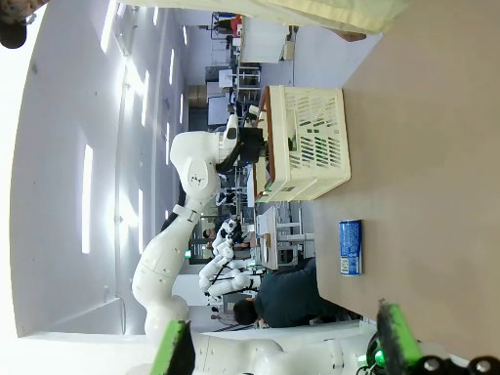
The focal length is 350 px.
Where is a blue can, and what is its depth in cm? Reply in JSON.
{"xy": [351, 229], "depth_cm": 81.1}
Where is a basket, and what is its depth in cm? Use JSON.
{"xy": [301, 121], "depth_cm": 85.4}
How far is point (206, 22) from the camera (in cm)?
515.8
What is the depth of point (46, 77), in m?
2.111
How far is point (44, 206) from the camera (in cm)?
221.9
